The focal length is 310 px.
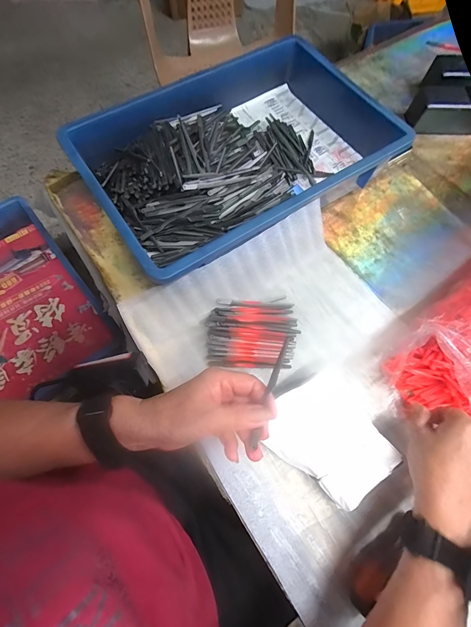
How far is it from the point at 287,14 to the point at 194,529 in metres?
1.144

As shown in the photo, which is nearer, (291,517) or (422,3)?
(291,517)

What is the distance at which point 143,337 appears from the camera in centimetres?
37.6

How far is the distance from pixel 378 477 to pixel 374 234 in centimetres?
34.3

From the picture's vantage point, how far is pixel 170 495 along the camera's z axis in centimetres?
38.0

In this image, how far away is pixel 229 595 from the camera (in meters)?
0.364

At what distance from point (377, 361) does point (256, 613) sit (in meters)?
0.345

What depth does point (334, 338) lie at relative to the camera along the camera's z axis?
40.1 cm

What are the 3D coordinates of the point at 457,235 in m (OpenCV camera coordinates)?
(0.342, -0.120, 0.482)

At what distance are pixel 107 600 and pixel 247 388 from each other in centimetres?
17.1

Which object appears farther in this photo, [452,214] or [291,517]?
[452,214]

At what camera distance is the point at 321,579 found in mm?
295

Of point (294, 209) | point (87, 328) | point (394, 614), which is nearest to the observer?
point (394, 614)

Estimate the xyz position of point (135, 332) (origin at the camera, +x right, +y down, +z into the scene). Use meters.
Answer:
(-0.124, 0.024, 0.375)

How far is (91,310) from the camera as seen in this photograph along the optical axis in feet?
2.109

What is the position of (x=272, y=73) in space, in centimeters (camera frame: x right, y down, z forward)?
(6.5, -42.2, 55.8)

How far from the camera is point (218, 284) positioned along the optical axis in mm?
403

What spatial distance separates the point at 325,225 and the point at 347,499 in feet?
1.210

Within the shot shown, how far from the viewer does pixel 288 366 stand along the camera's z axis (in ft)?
1.263

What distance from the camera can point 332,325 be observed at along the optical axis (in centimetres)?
40.9

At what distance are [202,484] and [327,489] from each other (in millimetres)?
172

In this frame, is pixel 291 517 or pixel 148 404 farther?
pixel 291 517

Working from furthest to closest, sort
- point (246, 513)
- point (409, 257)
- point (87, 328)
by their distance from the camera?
point (87, 328), point (409, 257), point (246, 513)
